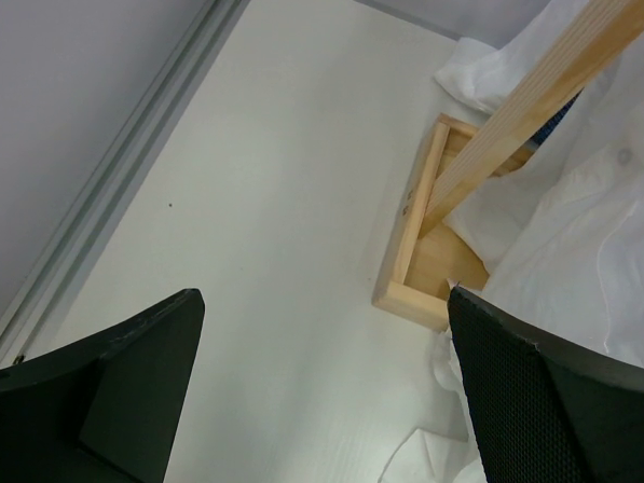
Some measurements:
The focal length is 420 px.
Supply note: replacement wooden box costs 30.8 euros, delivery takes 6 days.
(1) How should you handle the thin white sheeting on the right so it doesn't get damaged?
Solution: Pinch it gently and avoid tearing
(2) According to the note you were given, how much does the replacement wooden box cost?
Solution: 30.8 euros
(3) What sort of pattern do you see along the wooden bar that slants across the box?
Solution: Fine parallel lines along its length
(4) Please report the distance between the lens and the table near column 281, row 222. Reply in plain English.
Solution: I'd estimate 46.5 cm.
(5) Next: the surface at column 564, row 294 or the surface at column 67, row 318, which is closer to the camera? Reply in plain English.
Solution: I'd say the surface at column 564, row 294.
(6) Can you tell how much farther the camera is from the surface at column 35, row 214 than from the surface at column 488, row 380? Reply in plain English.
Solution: Looks like 29.0 cm.
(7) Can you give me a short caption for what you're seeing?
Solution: Wooden box and crumpled white sheeting
